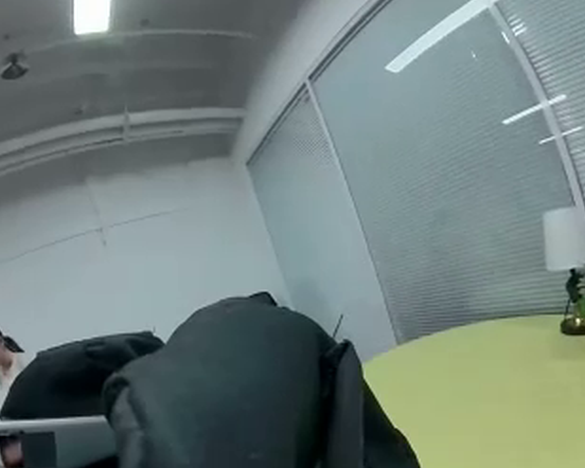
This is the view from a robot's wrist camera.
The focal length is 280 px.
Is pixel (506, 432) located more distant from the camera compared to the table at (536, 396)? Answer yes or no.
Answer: No.
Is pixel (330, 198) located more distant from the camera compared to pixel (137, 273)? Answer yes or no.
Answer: No.
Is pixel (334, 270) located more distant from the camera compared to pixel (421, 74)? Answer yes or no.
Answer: Yes.
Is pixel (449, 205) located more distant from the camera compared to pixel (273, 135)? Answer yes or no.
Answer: No.
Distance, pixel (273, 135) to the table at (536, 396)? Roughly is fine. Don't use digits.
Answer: Two hundred forty-one centimetres.
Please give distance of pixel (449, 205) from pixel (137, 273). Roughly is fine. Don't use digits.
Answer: Two hundred thirty-seven centimetres.
